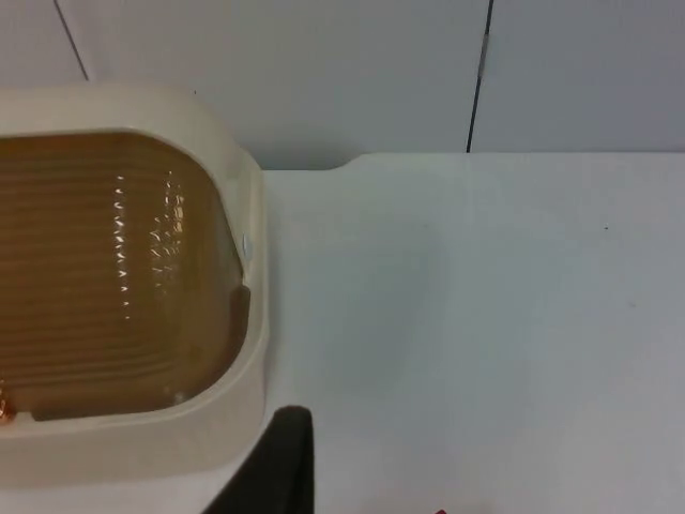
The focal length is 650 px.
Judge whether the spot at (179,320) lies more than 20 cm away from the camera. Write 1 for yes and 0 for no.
1
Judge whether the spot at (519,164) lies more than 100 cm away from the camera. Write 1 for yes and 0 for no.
0
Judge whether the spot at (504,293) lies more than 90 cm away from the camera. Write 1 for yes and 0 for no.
0
